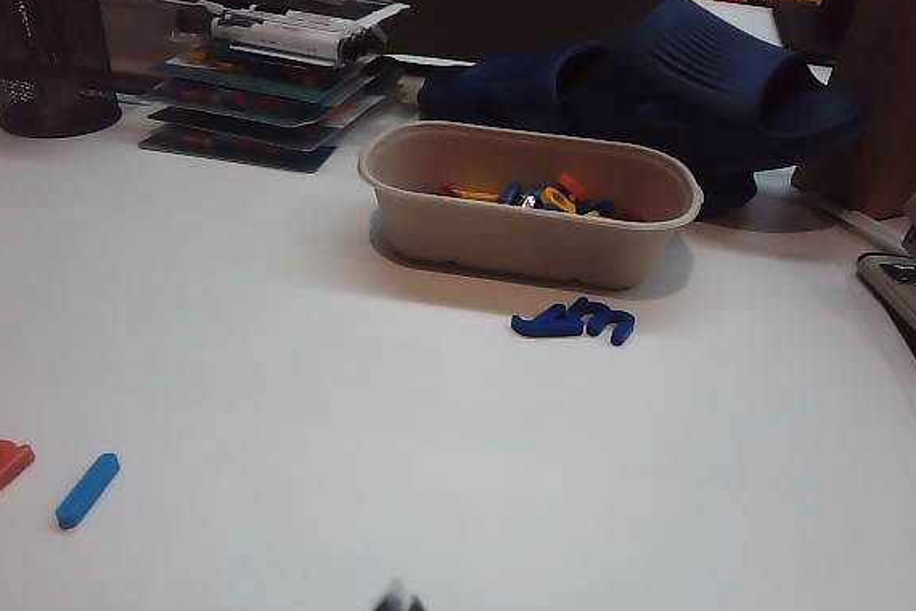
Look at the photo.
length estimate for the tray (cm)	16
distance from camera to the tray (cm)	37
